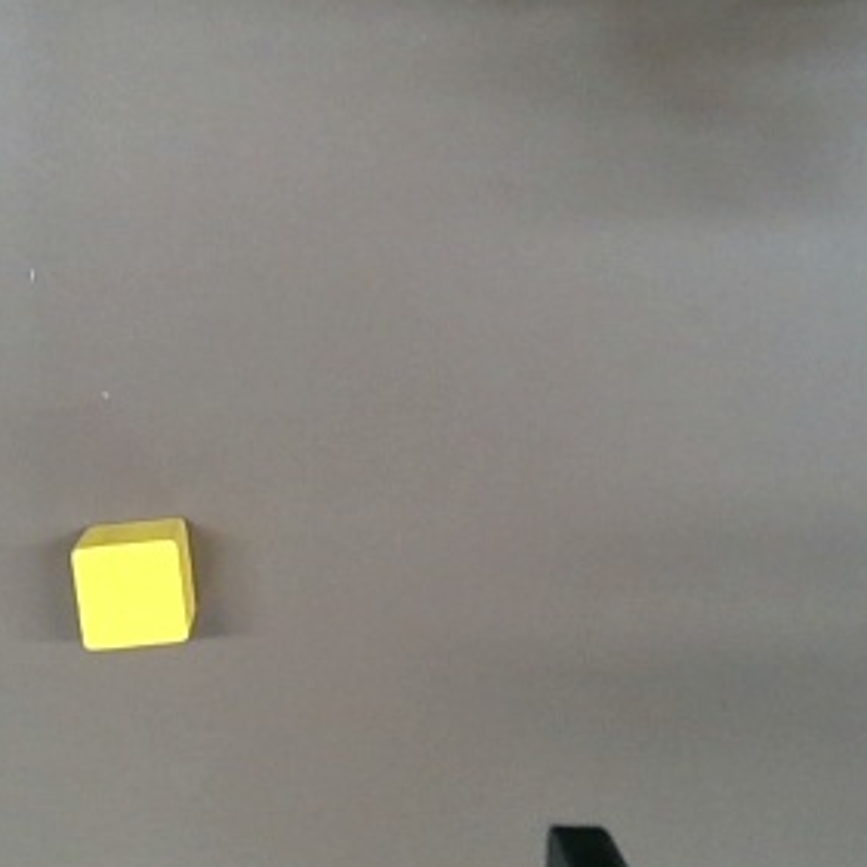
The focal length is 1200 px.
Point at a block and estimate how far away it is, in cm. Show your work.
Location: (134, 590)
Edge pixels: (127, 521), (141, 647)
Span in the image = sqrt((141 - 127)^2 + (647 - 521)^2) = 127 px
True span ≈ 6.1 cm
Distance from the camera = focal length * true span / span in the image = 1200 * 6.1 / 127 = 57.6 cm
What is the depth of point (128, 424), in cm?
58.7
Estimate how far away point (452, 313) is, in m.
0.58
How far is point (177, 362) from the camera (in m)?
0.58
